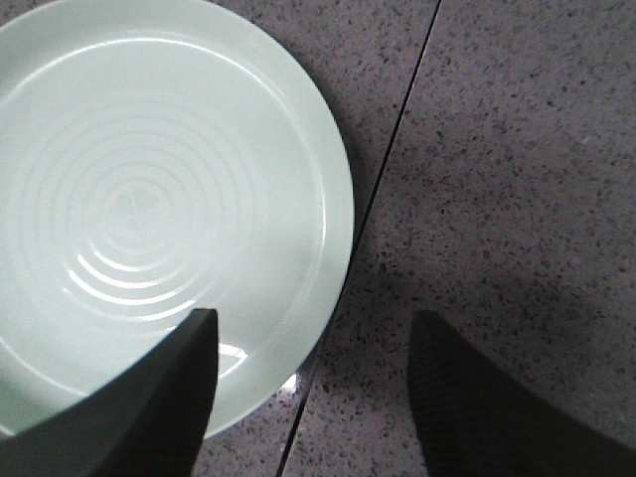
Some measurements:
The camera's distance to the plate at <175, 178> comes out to twenty-one centimetres.
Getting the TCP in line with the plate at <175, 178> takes six centimetres to the left and one centimetre up.
